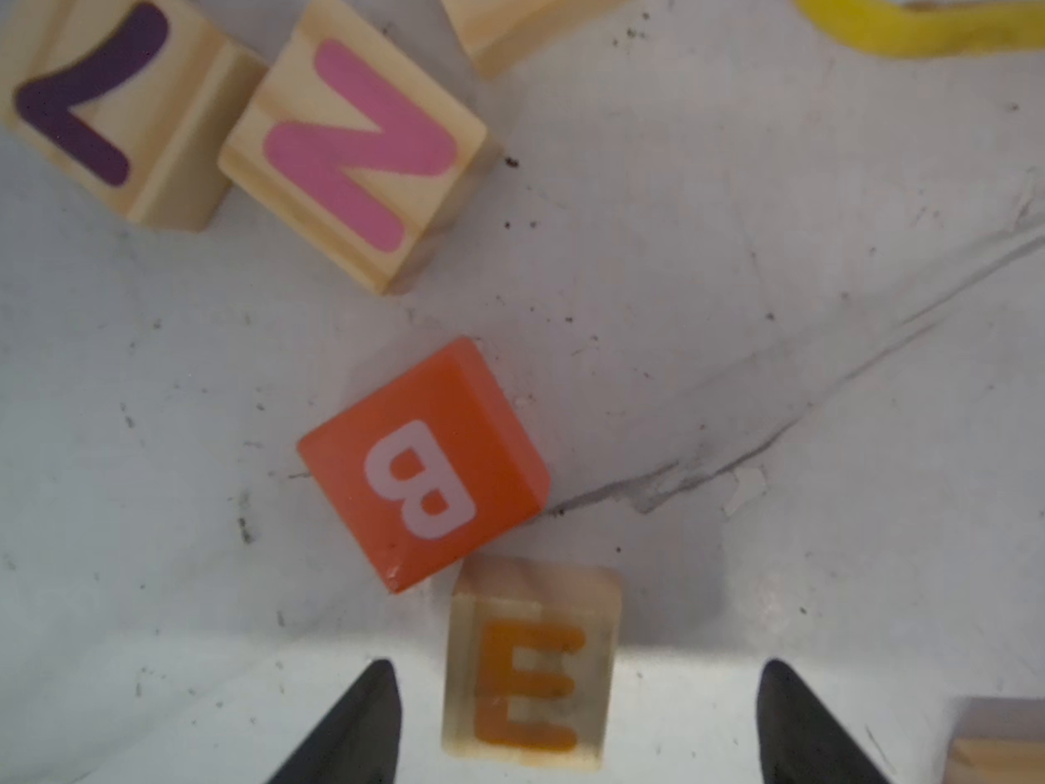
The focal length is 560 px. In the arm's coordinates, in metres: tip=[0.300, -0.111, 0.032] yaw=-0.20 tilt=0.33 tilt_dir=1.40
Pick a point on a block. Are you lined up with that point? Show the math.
Block: pixel (113, 80)
Spot straight below the gripper: (586, 682)
Gap right in the image ≈ -0.068 m
Gap up in the image ≈ 0.092 m
Image right, in the arm's axes = (cos(yaw), sin(yaw)) = (cos(-0.20), sin(-0.20)) = (0.980, -0.199)
Image up, in the arm's axes = (-sin(yaw), cos(yaw)) = (0.199, 0.980)
Move = gap right × image right + gap up × image up = -0.068 × (0.980, -0.199) + 0.092 × (0.199, 0.980) = (-0.048, 0.104) m
Target = tip + move = (0.300, -0.111) + (-0.048, 0.104) = (0.252, -0.007) m
Distance to move = √((-0.048)² + 0.104²) = 0.115 m
Lined up (within 0.02 m)? 0.115 ≥ 0.02, so no
